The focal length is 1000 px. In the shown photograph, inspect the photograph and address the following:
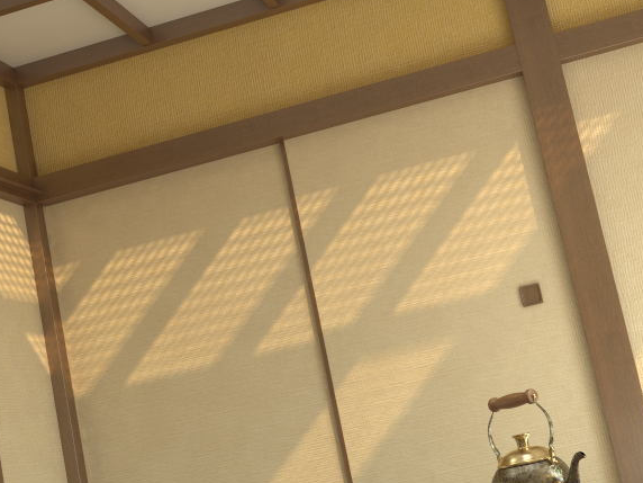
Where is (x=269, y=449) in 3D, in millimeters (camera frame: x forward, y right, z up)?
(5030, -262, -1049)

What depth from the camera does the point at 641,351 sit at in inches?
180

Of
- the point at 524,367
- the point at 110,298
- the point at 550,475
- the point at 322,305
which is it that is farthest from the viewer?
the point at 110,298

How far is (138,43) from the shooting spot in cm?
546

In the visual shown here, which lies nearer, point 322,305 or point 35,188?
point 322,305

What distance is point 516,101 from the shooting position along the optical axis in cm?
493

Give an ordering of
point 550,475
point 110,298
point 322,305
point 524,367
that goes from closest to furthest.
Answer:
point 550,475
point 524,367
point 322,305
point 110,298

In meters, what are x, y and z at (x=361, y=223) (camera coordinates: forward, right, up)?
(5.05, 0.20, 0.09)

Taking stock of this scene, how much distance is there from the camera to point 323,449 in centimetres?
495

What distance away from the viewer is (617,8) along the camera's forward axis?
4.86 m

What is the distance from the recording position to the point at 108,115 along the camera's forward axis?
5529 millimetres

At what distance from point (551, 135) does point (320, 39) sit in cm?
132

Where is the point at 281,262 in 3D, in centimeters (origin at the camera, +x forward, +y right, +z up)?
(516, -20, -11)

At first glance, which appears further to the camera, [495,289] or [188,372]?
[188,372]

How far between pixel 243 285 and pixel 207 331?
0.30m

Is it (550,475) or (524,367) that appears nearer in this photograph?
(550,475)

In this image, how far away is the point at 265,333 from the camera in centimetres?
513

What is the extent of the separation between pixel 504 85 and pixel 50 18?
7.51ft

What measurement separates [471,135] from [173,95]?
63.8 inches

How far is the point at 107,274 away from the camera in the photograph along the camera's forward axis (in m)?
5.42

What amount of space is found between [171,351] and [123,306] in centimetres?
37

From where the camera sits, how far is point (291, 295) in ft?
16.8

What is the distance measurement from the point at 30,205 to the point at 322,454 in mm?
2050
